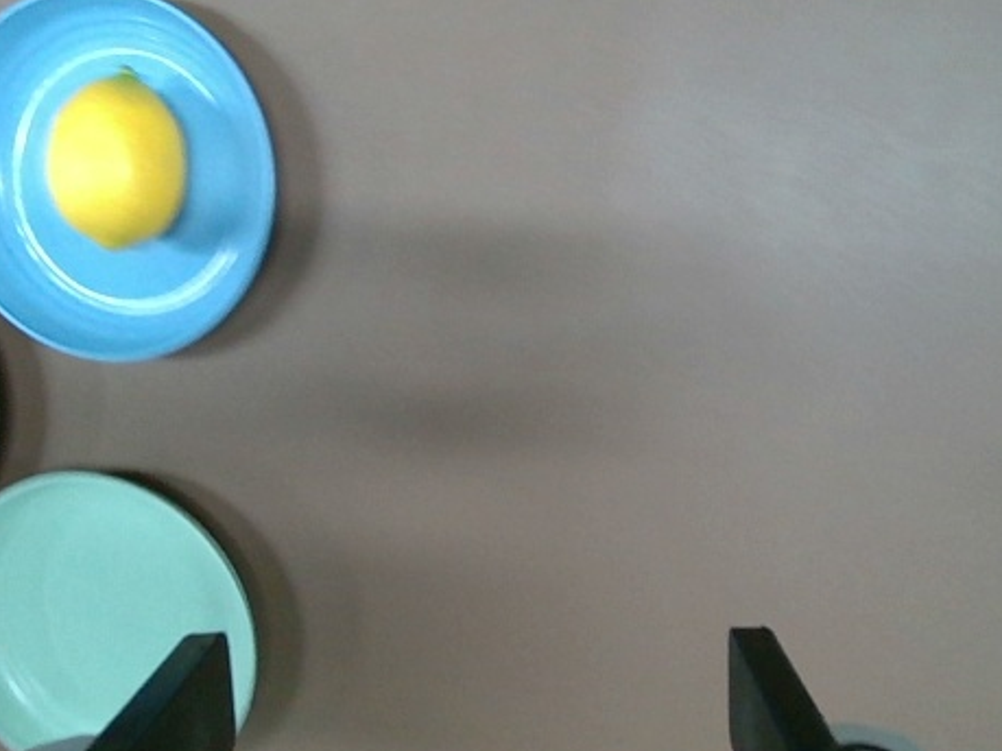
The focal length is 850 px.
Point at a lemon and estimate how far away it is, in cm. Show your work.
Pixel: (118, 164)
Endpoints: (87, 85), (143, 239)
Span in the image = √((143 - 87)² + (239 - 85)²) = 164 px
Physical span ≈ 7.9 cm
Depth = focal length · physical span / span in the image = 850 · 7.9 / 164 = 40.9 cm
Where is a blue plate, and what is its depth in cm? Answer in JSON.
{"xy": [136, 302], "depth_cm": 47.3}
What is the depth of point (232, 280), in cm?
45.5
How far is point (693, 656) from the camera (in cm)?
46.3
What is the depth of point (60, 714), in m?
0.52
